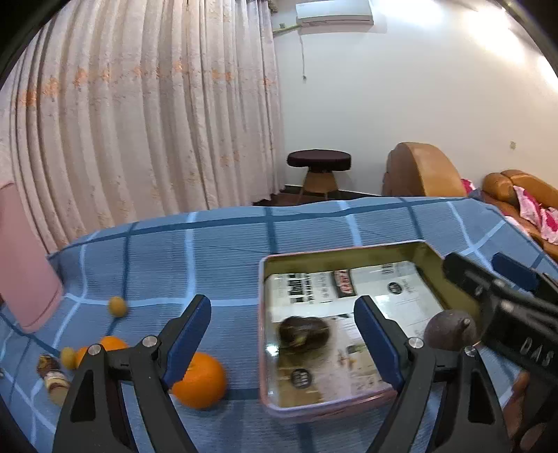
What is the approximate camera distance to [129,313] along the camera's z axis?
7.96 inches

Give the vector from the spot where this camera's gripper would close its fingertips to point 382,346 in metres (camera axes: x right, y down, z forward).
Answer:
(0.042, 0.010, -0.056)

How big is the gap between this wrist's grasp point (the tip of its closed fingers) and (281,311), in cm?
8.3

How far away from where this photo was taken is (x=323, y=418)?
106mm

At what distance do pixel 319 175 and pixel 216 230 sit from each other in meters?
1.81

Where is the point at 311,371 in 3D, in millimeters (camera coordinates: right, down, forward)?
(25, 107, 149)

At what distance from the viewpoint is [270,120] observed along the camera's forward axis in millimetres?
1967

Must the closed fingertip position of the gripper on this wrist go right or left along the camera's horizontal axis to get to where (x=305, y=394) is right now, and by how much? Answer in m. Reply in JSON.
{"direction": "right", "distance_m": 0.019}

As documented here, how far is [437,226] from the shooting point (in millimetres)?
265

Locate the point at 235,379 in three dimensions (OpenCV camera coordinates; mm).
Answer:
(-37, 115, 147)

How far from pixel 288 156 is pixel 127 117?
56.27 inches

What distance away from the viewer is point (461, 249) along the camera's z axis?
0.800ft

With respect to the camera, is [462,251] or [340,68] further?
[340,68]

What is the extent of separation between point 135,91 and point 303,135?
1892mm

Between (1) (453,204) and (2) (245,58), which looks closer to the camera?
(1) (453,204)

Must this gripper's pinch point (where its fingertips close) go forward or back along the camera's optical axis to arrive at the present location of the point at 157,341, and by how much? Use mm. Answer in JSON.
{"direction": "back", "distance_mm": 63}

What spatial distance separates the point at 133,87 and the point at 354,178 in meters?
2.30

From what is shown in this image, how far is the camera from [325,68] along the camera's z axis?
67.55 inches

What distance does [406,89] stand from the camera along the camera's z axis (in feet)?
4.98

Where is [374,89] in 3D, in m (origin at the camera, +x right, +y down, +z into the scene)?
(0.975, -1.565, 1.668)

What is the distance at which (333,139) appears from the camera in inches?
85.10

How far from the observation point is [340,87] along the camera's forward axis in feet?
5.88

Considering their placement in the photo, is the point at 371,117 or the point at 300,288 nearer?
the point at 300,288

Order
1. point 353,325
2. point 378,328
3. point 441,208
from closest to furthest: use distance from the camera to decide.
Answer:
point 378,328 → point 353,325 → point 441,208

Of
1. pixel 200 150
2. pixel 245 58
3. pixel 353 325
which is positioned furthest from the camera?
pixel 245 58

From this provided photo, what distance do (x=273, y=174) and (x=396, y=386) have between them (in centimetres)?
234.1

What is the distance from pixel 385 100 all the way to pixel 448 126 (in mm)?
756
